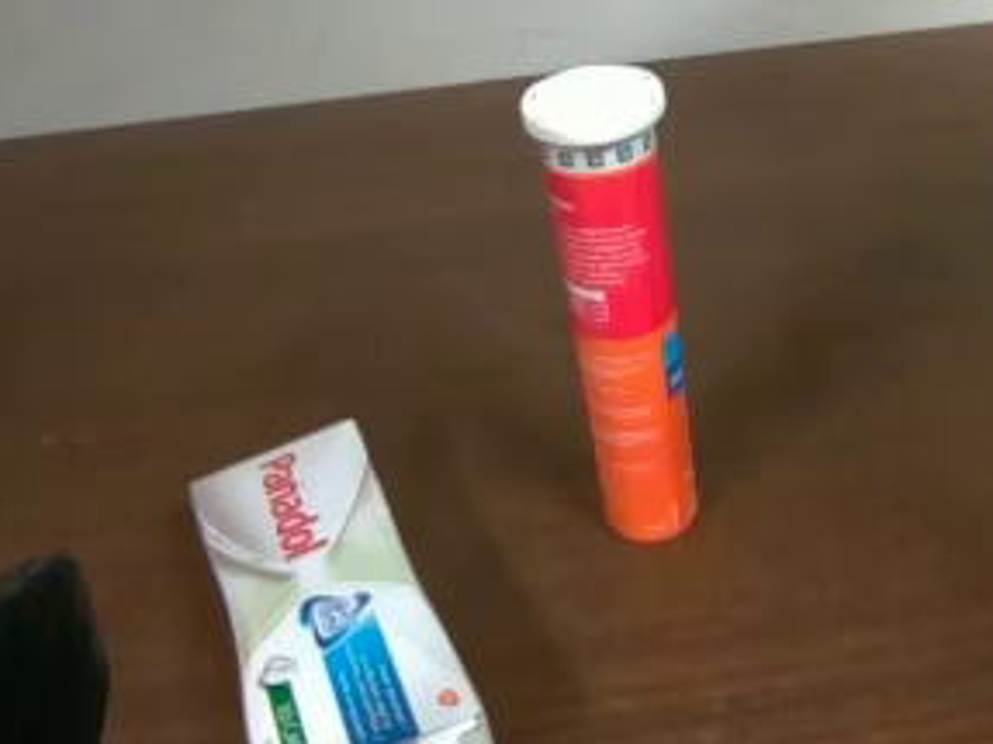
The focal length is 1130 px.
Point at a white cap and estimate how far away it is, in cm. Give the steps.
Position in the image: (593, 105)
Opposite edges: (520, 107), (662, 107)
Size in pixels = 662 - 520 = 142 px
Actual size ≈ 3.4 cm
Distance = focal length × actual size / size in pixels = 1130 × 3.4 / 142 = 27.1 cm
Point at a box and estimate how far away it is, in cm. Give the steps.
Position in the image: (361, 707)
Opposite edges: (240, 677), (427, 602)
Size in pixels = √((427 - 240)² + (677 - 602)²) = 201 px
Actual size ≈ 4.5 cm
Distance = focal length × actual size / size in pixels = 1130 × 4.5 / 201 = 25.3 cm
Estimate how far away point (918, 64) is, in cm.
59.3
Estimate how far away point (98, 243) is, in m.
0.519
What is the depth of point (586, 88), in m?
0.272
